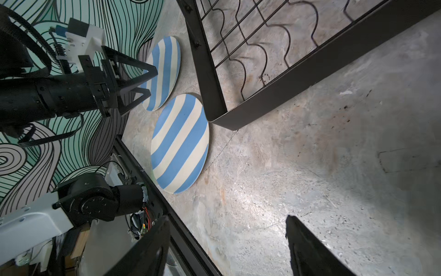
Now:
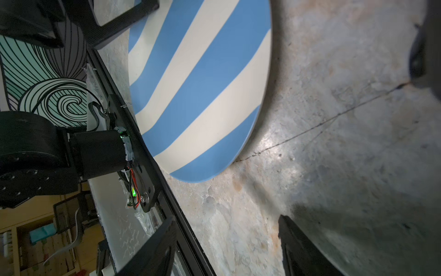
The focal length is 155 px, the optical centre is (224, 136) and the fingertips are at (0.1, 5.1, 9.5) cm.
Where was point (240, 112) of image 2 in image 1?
[202, 150]
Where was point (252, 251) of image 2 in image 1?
[216, 212]
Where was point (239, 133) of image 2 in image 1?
[203, 156]
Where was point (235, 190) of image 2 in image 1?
[206, 184]
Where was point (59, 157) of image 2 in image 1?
[112, 194]
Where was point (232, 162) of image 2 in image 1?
[201, 170]
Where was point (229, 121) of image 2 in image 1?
[198, 156]
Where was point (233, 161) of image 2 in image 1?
[201, 170]
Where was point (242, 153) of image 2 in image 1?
[205, 165]
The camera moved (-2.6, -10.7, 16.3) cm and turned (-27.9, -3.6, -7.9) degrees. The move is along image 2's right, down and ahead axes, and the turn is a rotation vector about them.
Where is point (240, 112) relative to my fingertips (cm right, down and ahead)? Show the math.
Match in image 1: (202, 150)
Lens distortion: small, but non-square pixels can throw off triangulation
Depth by eye: about 10.9 cm
Right of the camera = (x - centre x) * depth / focal length = (240 - 224) * 10.9 / 155 = 1.1 cm
Down from the camera = (y - centre y) * depth / focal length = (112 - 136) * 10.9 / 155 = -1.7 cm
Offset = (right, down, depth) - fingertips = (1.1, -1.7, 10.9) - (0.1, 5.1, 9.5) = (1.0, -6.8, 1.4) cm
Between the fingers? no
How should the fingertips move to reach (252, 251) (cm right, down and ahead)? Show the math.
Match in image 1: (216, 212)
Lens distortion: small
Corrected for the turn = (216, 212) rotated by (27.9, 3.6, 7.9) degrees = (222, 130)
Disparity in y = 130 - 251 = -121 px
Pixels from centre = 130 - 136 = -6 px
Depth = (focal length * move down - pixels from centre * move ahead) / disparity = (155 * (-10.7) - (-6) * 16.3) / (-121) = (-1658.5 - (-97.8)) / (-121) = -1560.7 / (-121) = 12.9 cm
Right of the camera: about 2.3 cm
Down from the camera: about 8.9 cm
Offset = (right, down, depth) - fingertips = (2.3, 8.9, 12.9) - (0.1, 5.1, 9.5) = (2.2, 3.8, 3.4) cm
Between the fingers? no
